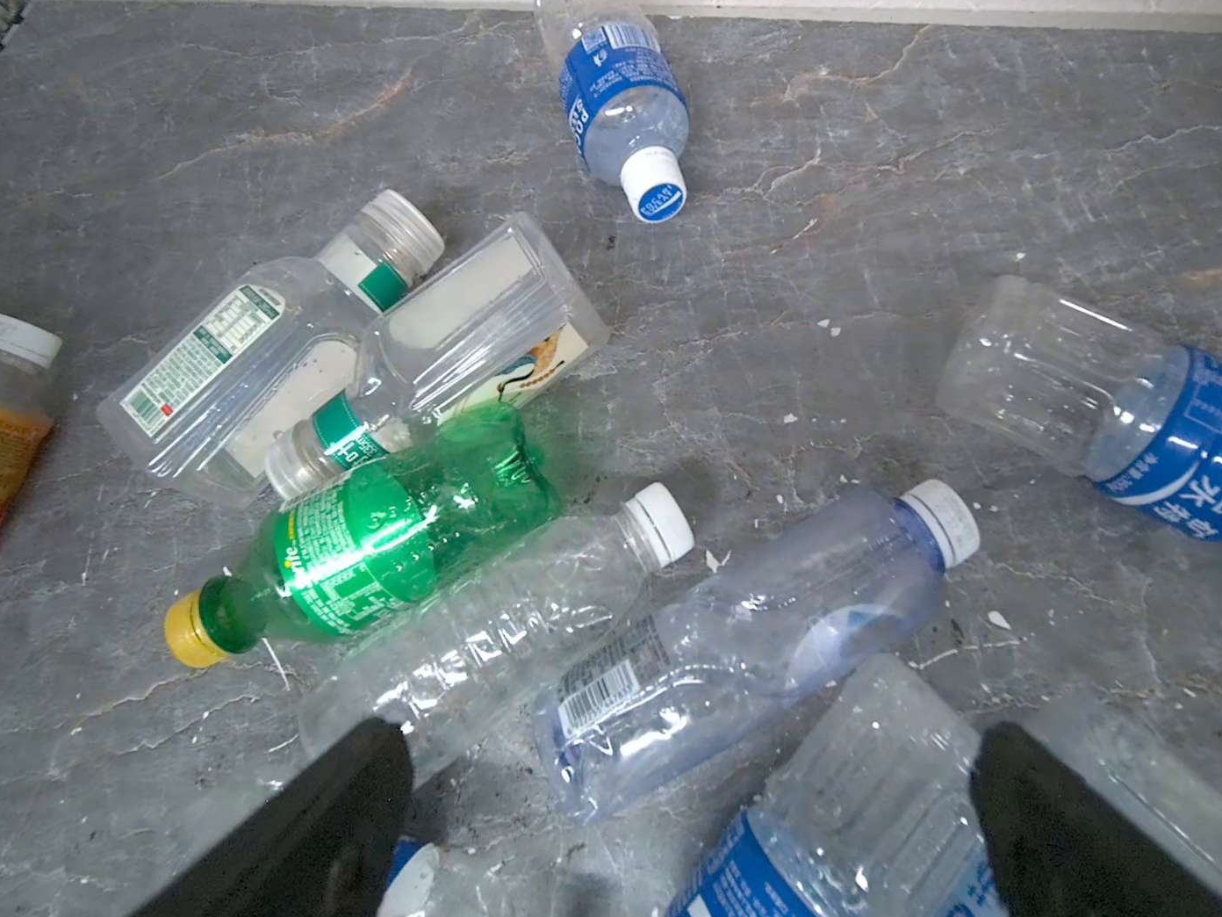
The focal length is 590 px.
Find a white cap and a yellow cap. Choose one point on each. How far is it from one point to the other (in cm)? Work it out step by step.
White cap: pixel (935, 503), depth ≈ 23.2 cm
Yellow cap: pixel (197, 653), depth ≈ 24.2 cm
Difference across the image ≈ 30.4 cm
Depth difference = 24.2 − 23.2 = 1.0 cm
Straight-line distance = √(difference across the image² + depth difference²) = √(30.4² + 1.0²) = 30.4 cm
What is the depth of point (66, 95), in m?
0.425
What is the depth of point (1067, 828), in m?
0.078
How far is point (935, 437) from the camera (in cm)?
28.5
